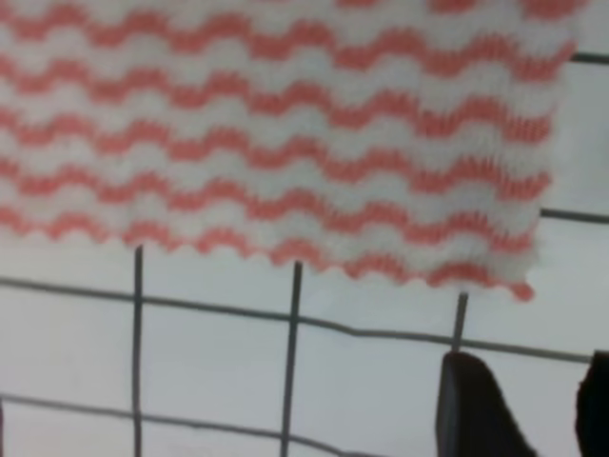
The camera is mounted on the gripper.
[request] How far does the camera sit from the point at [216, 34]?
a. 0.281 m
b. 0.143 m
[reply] b.
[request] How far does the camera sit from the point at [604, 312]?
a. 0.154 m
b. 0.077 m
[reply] a.
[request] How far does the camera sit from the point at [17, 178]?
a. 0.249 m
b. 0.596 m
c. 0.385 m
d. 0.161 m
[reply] d.
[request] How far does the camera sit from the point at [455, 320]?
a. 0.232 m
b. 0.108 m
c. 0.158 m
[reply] c.
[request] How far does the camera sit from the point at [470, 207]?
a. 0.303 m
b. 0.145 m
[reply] b.
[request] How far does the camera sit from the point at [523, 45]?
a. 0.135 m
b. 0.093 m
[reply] a.
